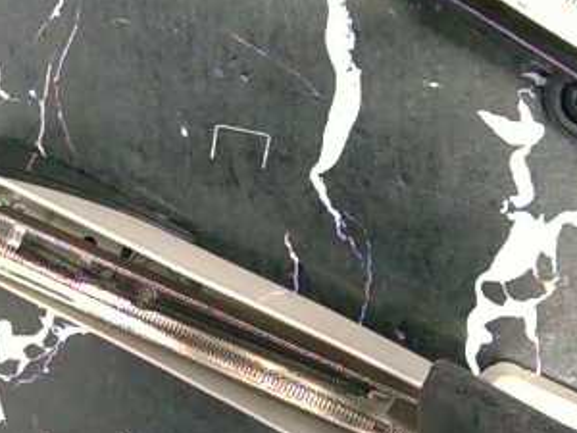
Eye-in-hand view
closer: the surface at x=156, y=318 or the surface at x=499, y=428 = surface at x=499, y=428
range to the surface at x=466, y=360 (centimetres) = 19.5
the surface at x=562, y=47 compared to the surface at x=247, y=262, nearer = surface at x=562, y=47
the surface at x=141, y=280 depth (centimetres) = 17.9
